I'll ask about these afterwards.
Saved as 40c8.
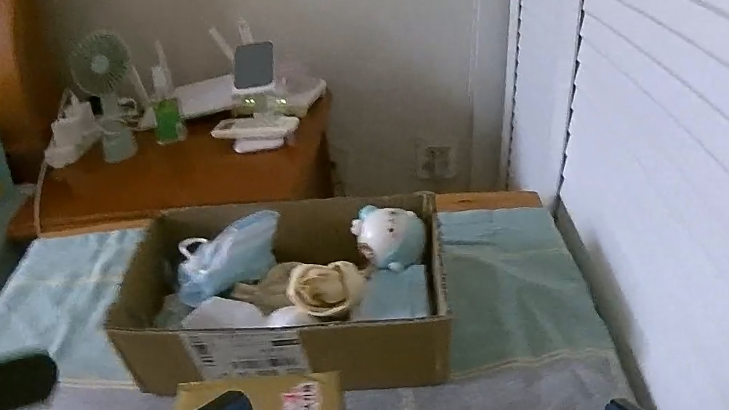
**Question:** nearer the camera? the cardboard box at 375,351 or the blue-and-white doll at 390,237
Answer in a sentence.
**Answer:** That's the cardboard box.

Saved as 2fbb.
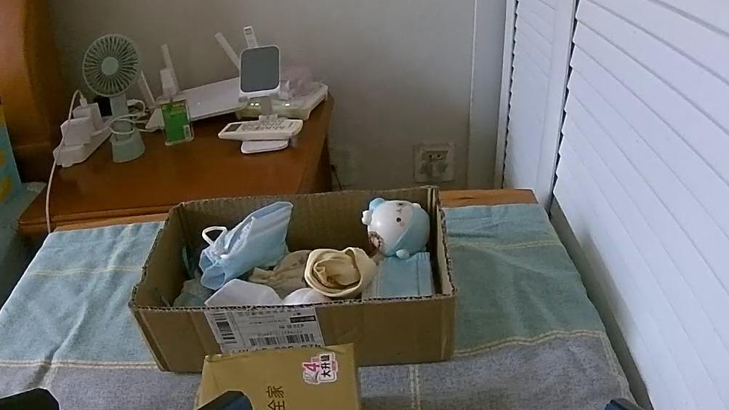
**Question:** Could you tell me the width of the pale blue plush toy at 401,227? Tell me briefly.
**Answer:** 2.0 in wide.

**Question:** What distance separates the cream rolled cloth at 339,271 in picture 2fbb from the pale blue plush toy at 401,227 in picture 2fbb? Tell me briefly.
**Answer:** Estimated: 2.7 in.

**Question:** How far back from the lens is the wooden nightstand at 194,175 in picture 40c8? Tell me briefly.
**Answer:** Around 27.9 in.

